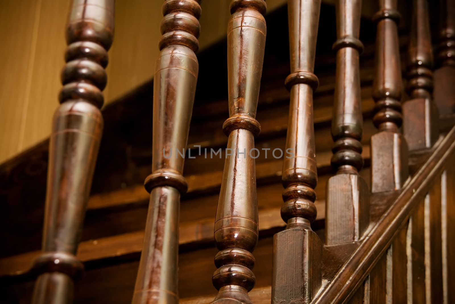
### Find the distance between the decorative ring on baluster seen at (58, 265) and the camera. Answer in a sentence.
The distance from the camera to the decorative ring on baluster seen at (58, 265) is 99 cm.

### How far away does the baluster base seen at (346, 208) sit from the point where this was shot? Answer in a sentence.
From where the picture was taken, the baluster base seen at (346, 208) is about 136 cm away.

### Sanity check: how long is the baluster base seen at (346, 208) really? Answer in a sentence.
The longest measurement of the baluster base seen at (346, 208) is around 10 cm.

### What is the longest dimension of the decorative ring on baluster seen at (58, 265)? Answer in a sentence.
At full length, the decorative ring on baluster seen at (58, 265) measures close to 5 cm.

